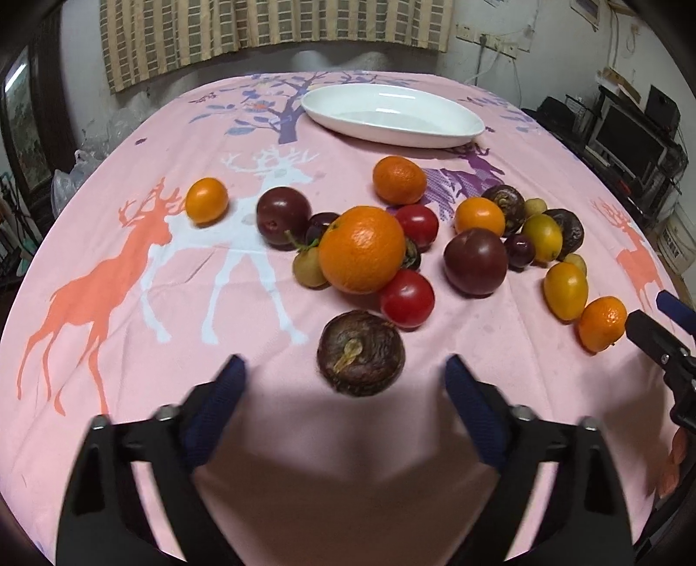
Tell me the distance from the viewpoint to the surface at <489, 222>. A rough figure will do. Answer: 6 in
Under 19 in from the camera, the surface at <466, 77>? Reply YES or NO. Answer: NO
Let me know the depth of the surface at <496, 416>. A rough figure will do. Answer: 3 in
how far past the surface at <129, 237> is the surface at <309, 135>, depth-wise
A rough figure will do. Answer: 4 in
Need to know how much deeper the surface at <224, 112> is than the surface at <528, 365>. A rough figure will do. Answer: 9 in
